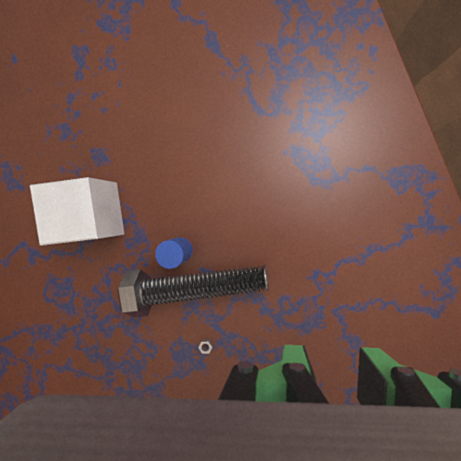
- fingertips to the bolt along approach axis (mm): 112
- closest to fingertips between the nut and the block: nut
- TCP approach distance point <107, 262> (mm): 140
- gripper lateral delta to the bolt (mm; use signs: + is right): -78
